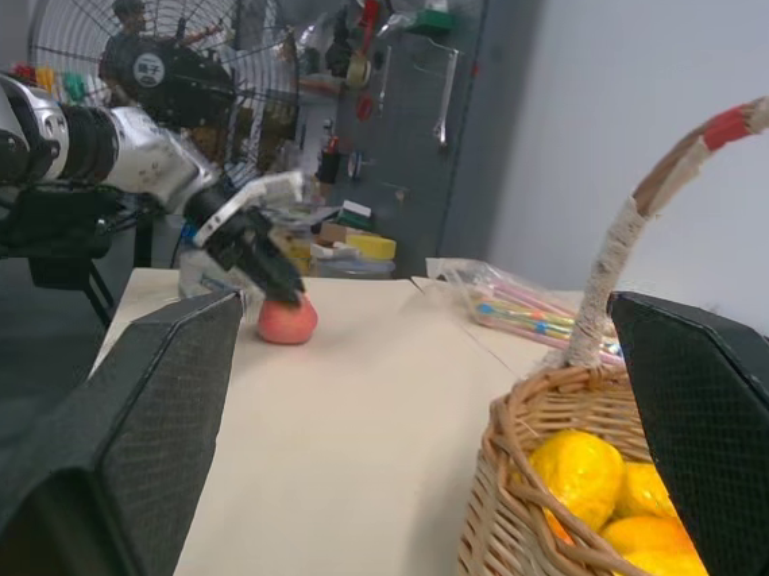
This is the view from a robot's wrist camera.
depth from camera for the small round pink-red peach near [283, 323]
48.7 cm
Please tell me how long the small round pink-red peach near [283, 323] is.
5.7 cm
